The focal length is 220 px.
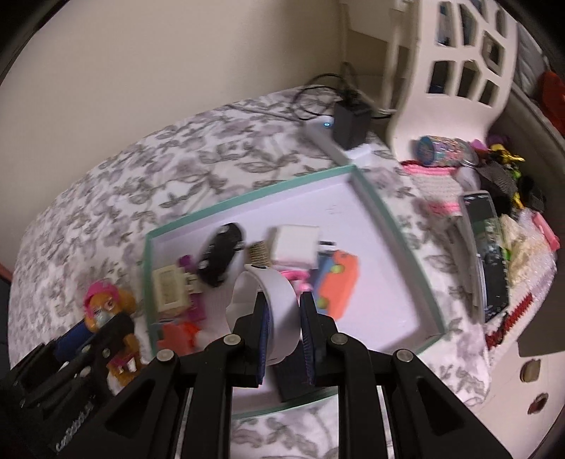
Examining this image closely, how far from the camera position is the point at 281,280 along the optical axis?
11.8 cm

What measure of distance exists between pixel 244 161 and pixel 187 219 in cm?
13.3

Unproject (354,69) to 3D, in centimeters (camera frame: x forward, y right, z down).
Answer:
(42.0, 19.7, -46.6)

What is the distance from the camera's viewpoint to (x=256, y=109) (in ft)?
1.272

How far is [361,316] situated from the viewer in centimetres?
20.1

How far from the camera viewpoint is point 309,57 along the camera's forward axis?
1.301 feet

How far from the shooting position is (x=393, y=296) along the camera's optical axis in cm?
20.5

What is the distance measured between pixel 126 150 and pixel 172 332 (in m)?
0.500

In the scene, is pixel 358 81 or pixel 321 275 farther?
pixel 358 81

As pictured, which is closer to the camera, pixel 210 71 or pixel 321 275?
pixel 321 275

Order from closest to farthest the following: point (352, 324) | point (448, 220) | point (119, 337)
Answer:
point (119, 337), point (352, 324), point (448, 220)

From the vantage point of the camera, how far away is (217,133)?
1.210ft

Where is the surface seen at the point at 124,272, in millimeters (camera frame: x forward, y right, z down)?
(258, -231, 44)

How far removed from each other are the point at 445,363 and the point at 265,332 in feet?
0.740

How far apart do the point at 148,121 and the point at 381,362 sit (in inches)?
24.10

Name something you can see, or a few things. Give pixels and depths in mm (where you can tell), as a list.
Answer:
- tray (385, 212): 228 mm
- white ring (274, 300)
- power strip (328, 136): 290 mm

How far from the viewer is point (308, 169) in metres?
0.300

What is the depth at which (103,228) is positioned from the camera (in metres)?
0.304
